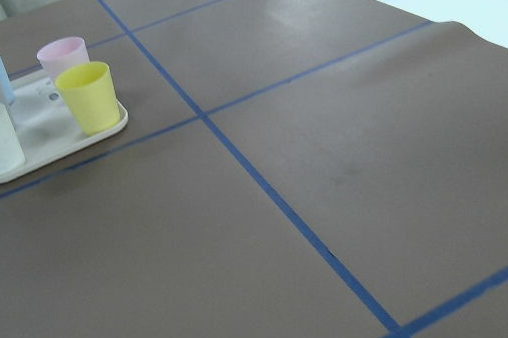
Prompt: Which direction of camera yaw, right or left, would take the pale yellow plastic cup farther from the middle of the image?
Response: right

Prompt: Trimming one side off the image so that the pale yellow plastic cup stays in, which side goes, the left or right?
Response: right

